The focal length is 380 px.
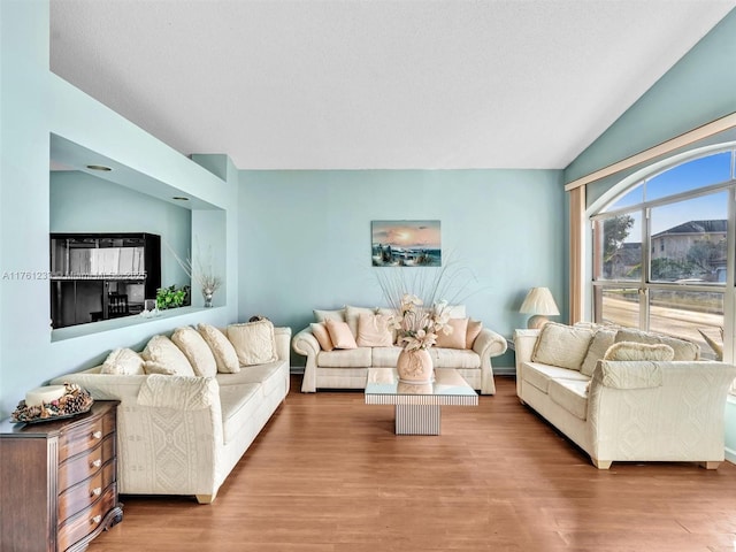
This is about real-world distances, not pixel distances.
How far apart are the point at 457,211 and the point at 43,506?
487 centimetres

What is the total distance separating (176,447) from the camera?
2.23 m

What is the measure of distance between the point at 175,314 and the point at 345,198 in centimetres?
262

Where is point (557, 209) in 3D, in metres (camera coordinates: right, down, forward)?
(2.61, -0.91, 5.25)

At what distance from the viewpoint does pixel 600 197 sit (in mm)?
4613

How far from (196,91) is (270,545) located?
3.67 m

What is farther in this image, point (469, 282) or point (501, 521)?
point (469, 282)

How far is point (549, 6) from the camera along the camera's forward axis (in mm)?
2807

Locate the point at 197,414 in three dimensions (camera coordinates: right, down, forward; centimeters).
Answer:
(-100, 81, 222)

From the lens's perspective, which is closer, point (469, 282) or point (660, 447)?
point (660, 447)

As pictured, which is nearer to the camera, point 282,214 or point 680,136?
point 680,136

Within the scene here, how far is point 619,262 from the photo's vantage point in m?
4.48

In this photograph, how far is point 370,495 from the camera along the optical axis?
233 cm

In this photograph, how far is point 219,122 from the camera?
412cm

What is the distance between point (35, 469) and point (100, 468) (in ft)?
1.26

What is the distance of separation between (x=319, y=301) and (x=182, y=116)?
2.73m

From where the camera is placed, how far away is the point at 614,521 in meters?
2.11

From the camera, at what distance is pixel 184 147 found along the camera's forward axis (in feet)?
15.1

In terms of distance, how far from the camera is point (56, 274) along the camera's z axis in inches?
185

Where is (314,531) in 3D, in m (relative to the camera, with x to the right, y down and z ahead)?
(-0.28, 1.35, 2.01)

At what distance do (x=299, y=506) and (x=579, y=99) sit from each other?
4.32m

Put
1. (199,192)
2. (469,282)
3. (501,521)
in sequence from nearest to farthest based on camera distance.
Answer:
(501,521)
(199,192)
(469,282)

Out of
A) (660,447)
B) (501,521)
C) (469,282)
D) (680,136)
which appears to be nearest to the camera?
(501,521)
